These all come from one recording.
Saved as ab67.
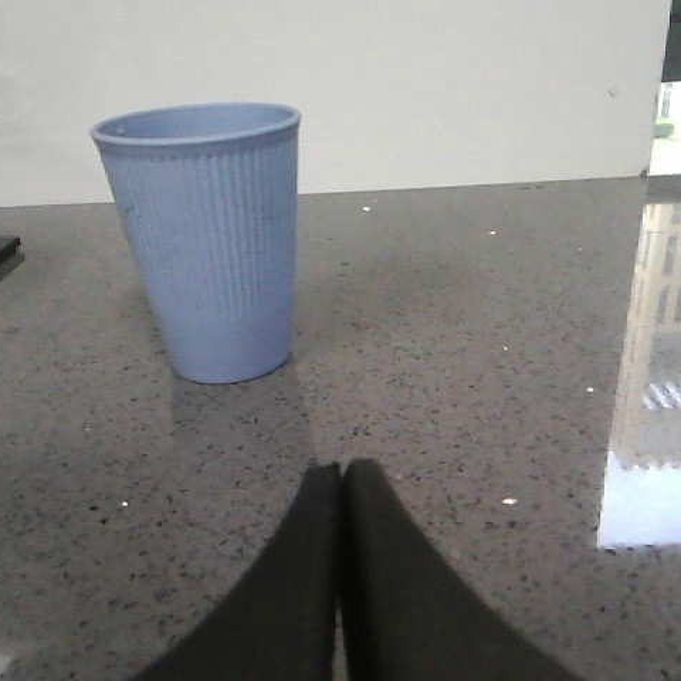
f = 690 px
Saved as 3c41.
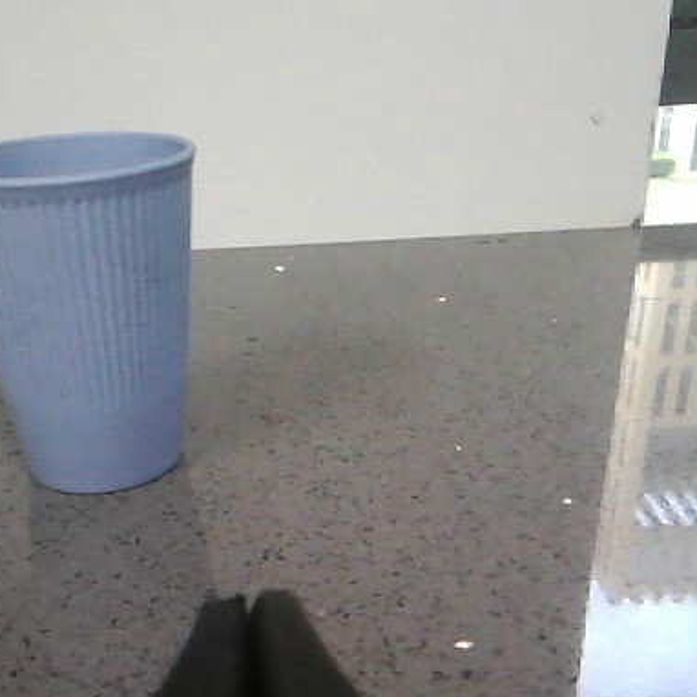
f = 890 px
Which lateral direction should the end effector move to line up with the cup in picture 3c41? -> Left
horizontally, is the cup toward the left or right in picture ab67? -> Left
